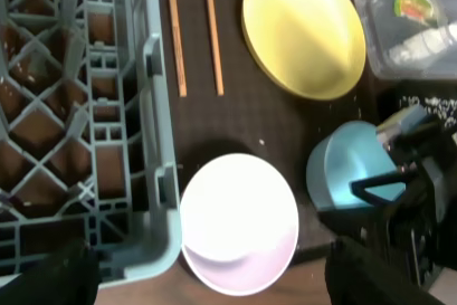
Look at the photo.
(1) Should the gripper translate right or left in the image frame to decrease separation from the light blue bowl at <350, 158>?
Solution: right
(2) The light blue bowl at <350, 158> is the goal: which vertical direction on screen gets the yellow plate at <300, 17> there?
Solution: down
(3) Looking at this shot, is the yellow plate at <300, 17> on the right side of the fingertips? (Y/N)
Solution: Y
